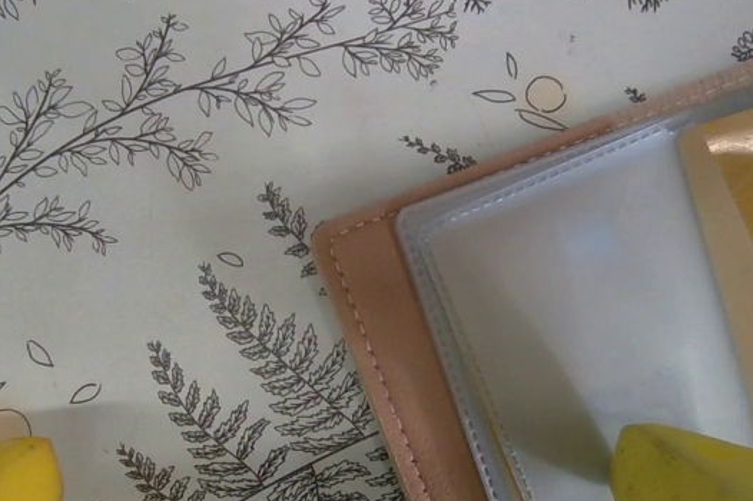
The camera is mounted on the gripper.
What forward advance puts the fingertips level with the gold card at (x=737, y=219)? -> 2.5 cm along the approach axis.
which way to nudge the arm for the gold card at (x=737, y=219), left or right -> Right for the gold card at (x=737, y=219).
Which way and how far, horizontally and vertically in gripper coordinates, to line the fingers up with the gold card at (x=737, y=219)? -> You'd move 7.4 cm to the right and 3.4 cm up.
